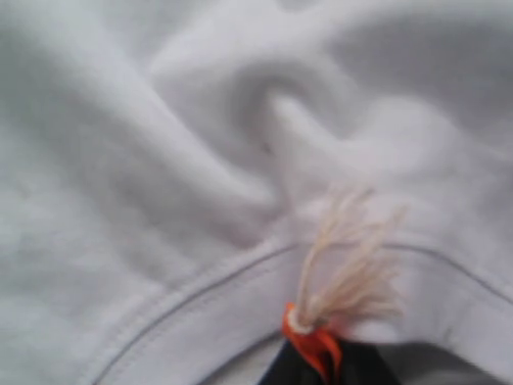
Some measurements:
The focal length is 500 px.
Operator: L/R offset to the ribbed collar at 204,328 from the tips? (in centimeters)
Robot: 2.9cm left, roughly.
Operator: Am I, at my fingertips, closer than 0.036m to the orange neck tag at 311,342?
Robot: yes
